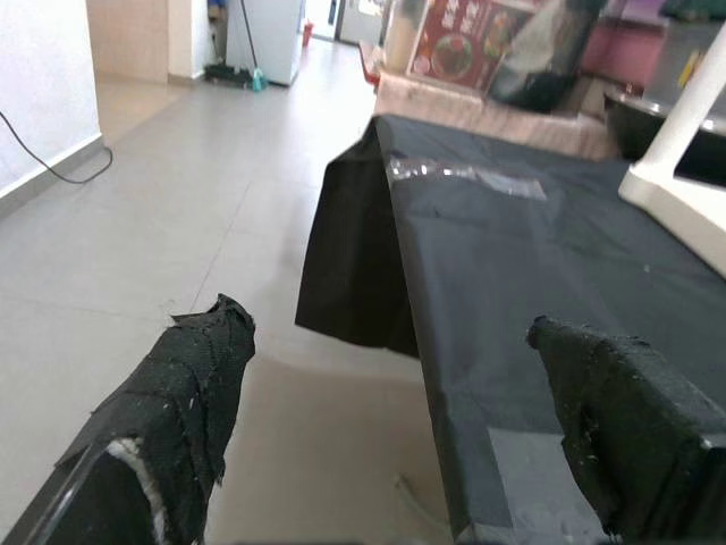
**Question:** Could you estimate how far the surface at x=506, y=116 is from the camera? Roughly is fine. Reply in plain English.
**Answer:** From the look of it, the surface at x=506, y=116 is 1014 mm from the camera.

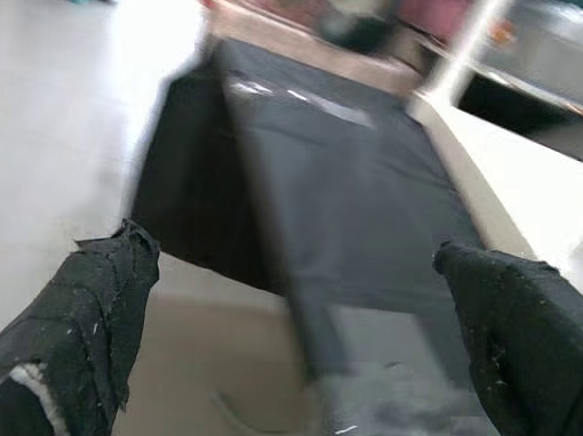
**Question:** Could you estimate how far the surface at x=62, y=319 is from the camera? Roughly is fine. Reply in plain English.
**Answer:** From the look of it, the surface at x=62, y=319 is 64 mm from the camera.

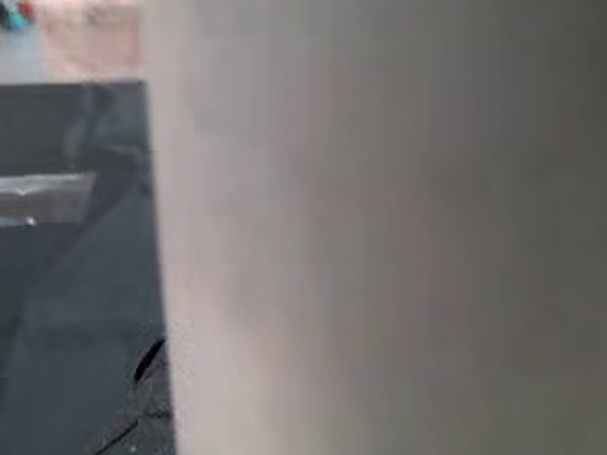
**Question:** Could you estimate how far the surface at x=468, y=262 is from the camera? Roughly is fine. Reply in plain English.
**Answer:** From the look of it, the surface at x=468, y=262 is 45 mm from the camera.

